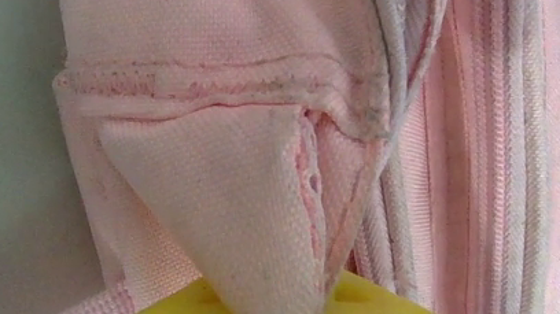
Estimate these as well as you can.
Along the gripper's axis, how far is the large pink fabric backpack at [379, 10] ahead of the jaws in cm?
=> 0.7 cm
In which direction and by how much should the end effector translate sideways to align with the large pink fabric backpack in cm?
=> right: 1.3 cm
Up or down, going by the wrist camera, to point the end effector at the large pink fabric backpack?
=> up
